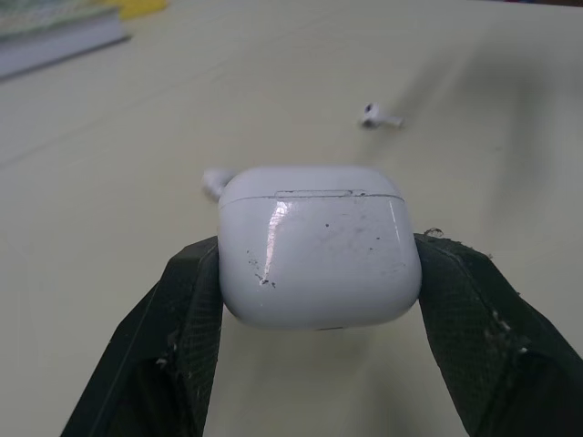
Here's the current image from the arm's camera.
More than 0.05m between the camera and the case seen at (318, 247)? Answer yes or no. yes
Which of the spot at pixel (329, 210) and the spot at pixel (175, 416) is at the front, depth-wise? the spot at pixel (175, 416)
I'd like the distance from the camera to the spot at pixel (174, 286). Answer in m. 0.071m
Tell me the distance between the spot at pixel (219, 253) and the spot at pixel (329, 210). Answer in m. 0.029m
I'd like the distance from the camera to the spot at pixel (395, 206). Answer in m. 0.091m
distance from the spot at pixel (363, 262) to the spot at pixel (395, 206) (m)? 0.019m
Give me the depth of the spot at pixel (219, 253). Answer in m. 0.090m
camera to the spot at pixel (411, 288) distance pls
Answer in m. 0.084m
